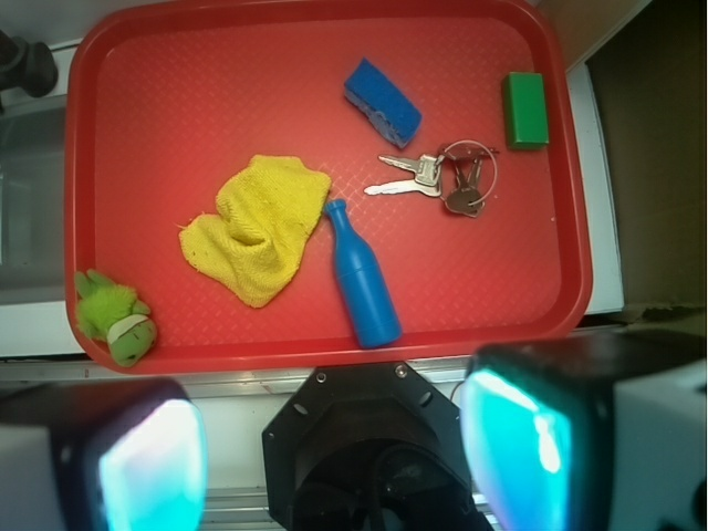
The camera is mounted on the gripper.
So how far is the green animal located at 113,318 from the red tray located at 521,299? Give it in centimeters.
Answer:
30.7
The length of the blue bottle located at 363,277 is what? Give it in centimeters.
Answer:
11.0
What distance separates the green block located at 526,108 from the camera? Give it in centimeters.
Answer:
28.7
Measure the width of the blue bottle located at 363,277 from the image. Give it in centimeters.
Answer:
3.0
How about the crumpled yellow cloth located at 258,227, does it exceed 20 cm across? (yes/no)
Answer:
No.
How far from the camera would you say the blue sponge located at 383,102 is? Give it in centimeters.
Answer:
27.1
